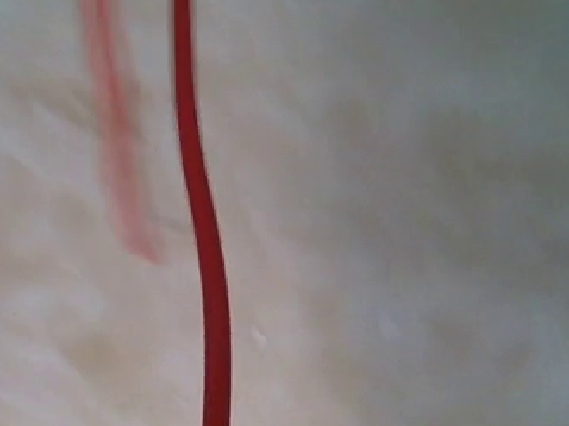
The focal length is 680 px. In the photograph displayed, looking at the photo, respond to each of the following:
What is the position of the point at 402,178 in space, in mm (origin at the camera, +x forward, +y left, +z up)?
(286, -47, 13)

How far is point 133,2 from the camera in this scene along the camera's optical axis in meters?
0.327

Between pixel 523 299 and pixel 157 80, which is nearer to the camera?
pixel 523 299

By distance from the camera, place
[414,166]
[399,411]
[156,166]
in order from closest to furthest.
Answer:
[399,411] < [414,166] < [156,166]

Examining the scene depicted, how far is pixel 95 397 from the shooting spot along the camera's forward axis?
288mm

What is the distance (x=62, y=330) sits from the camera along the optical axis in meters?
0.298

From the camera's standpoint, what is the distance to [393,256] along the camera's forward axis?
280mm

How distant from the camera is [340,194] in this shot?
28.9cm

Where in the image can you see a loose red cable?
(200, 225)

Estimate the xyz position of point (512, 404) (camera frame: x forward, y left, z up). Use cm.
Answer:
(26.0, -8.5, -7.2)

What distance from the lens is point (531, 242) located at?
272 millimetres

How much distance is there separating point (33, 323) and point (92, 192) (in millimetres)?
67

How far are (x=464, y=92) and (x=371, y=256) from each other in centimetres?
7.5

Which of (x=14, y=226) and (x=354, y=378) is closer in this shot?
(x=354, y=378)

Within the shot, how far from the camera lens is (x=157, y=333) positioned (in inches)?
11.40

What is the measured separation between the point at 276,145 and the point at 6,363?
0.523 feet

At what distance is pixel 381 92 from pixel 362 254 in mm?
68

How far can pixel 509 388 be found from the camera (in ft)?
0.857
